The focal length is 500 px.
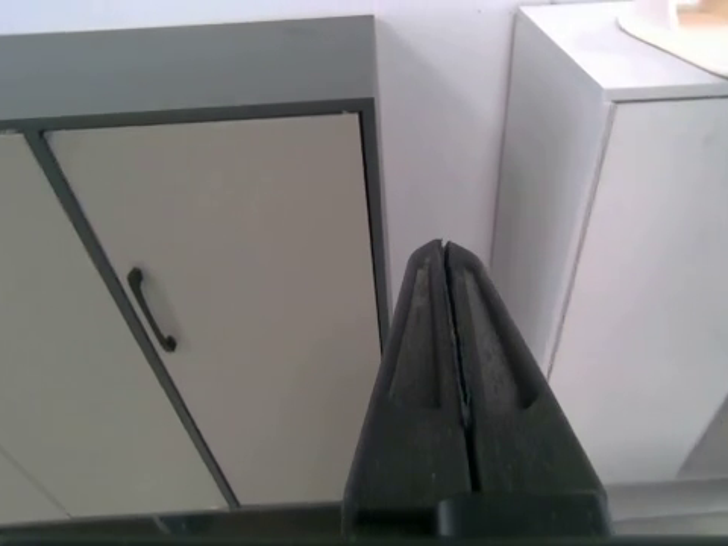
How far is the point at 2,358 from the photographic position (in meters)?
0.530

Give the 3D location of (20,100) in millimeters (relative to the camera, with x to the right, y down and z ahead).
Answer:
(-266, -134, 407)

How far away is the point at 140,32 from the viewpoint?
1.861 feet

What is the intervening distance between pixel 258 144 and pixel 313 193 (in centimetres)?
5.7

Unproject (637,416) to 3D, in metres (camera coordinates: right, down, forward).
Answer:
(0.379, 0.199, 0.650)

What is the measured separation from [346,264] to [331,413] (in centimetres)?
24.2

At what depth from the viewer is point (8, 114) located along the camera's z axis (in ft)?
1.261

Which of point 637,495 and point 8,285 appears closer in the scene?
point 8,285

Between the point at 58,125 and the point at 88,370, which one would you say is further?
the point at 88,370

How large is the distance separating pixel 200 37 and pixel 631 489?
929mm

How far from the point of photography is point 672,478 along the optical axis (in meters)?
0.784

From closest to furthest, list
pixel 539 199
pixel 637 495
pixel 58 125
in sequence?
pixel 58 125 < pixel 539 199 < pixel 637 495

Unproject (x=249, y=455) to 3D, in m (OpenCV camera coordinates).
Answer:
(-0.153, 0.247, 0.675)

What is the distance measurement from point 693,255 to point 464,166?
13.06 inches

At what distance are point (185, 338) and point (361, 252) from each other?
20.9 centimetres

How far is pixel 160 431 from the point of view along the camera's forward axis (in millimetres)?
624

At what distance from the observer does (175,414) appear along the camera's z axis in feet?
1.980

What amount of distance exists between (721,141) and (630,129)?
0.272 feet

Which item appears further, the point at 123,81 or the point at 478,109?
the point at 478,109

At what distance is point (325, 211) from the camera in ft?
1.388

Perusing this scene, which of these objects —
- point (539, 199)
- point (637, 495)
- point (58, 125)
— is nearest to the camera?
point (58, 125)

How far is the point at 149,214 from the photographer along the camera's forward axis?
16.55 inches

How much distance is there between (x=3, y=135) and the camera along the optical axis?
1.236 ft
